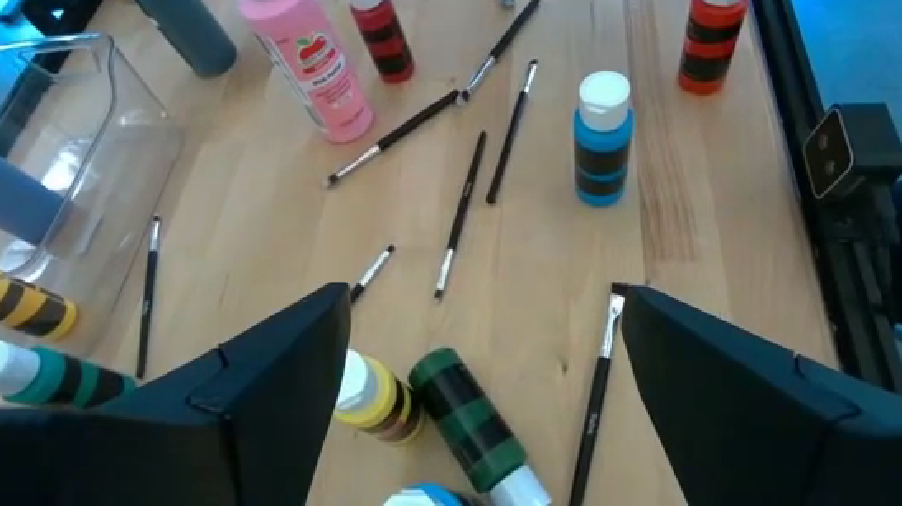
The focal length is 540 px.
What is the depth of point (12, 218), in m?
0.448
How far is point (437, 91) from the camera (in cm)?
45.8
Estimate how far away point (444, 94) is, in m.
0.454
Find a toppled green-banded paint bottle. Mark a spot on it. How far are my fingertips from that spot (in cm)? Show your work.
Where the fingertips would meet: pixel (485, 308), depth: about 11.0 cm
Toppled green-banded paint bottle: pixel (472, 426), depth: about 28.6 cm
Forward = object depth - fingertip depth = 28.6 - 11.0 = 17.6 cm
Right of the fingertips: about 1.0 cm
Down from the fingertips: about 9.4 cm
Total distance = sqrt(forward^2 + right^2 + down^2) = sqrt(17.6^2 + 1.0^2 + 9.4^2) = 20.0 cm
